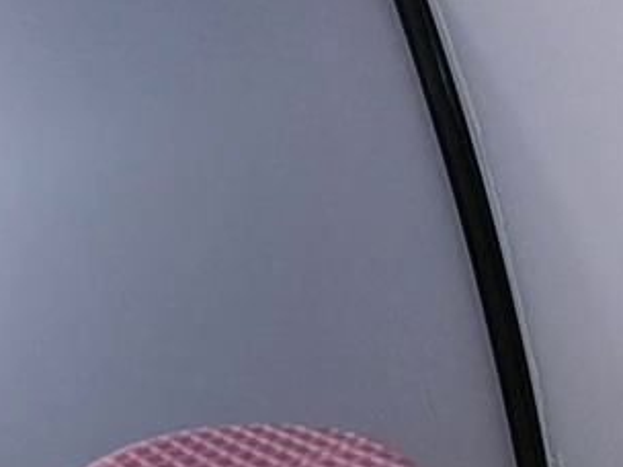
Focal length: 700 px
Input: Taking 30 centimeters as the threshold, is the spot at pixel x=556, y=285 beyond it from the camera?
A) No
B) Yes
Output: B
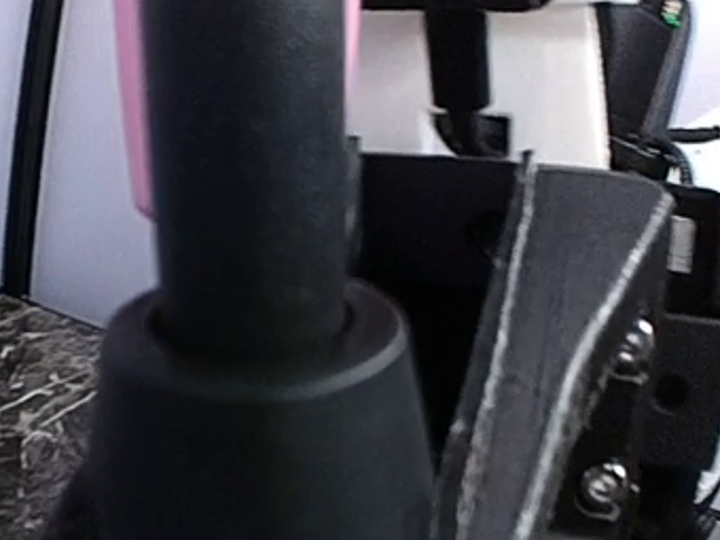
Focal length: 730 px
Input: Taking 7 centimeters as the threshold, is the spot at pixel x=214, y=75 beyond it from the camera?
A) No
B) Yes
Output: A
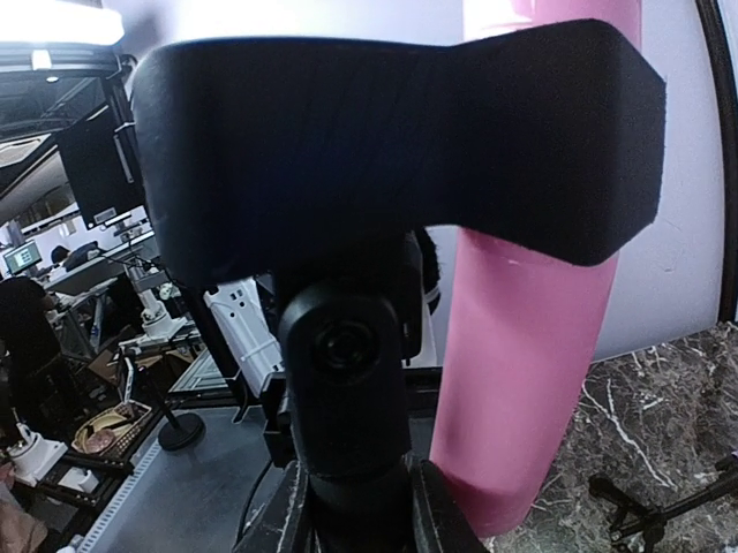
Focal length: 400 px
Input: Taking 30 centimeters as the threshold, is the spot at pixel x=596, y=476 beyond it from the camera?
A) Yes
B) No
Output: A
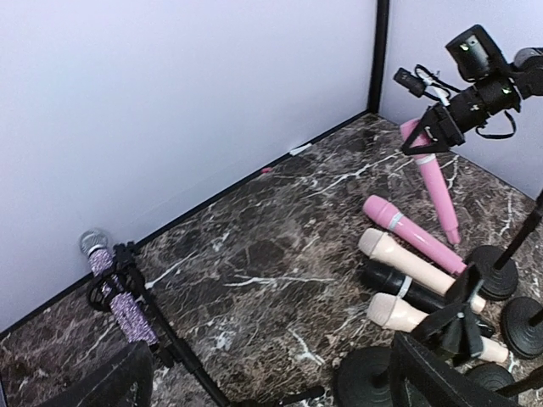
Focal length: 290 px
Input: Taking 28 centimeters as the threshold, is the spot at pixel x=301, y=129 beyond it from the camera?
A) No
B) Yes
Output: B
